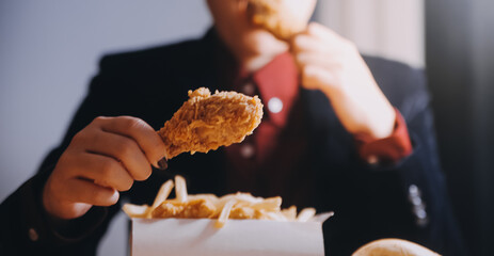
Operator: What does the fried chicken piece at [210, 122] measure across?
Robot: 5.2 centimeters
